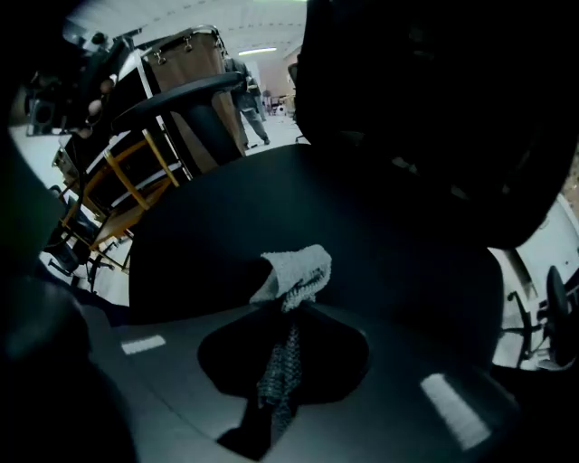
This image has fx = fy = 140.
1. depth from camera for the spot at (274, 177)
About 0.221 meters from the camera.
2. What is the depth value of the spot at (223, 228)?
Roughly 0.169 meters from the viewpoint.
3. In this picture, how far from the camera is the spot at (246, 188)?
Estimated at 0.209 meters.
